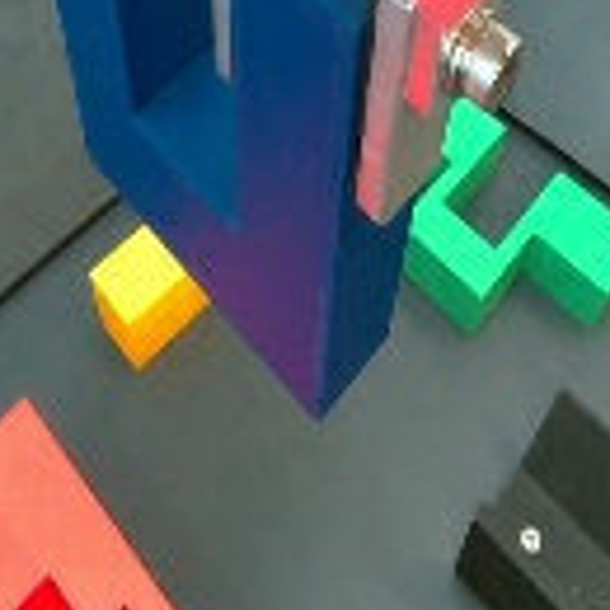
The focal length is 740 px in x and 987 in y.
Work out which of pixel <335, 312> and pixel <495, 77> is closer to the camera.

Pixel <495, 77>, I think.

So how far away from us is pixel <532, 283> in this picture?

The depth is 47 cm.

What's the z-distance of pixel <63, 326> from the camera?

Around 44 cm.

Report the depth value at pixel <588, 171>.

50 cm from the camera.

Tell me how far into the scene pixel <518, 279> sits, measured from the camera.

47 cm.

Can you tell how far pixel <194, 598> is from the camera?

Roughly 37 cm.

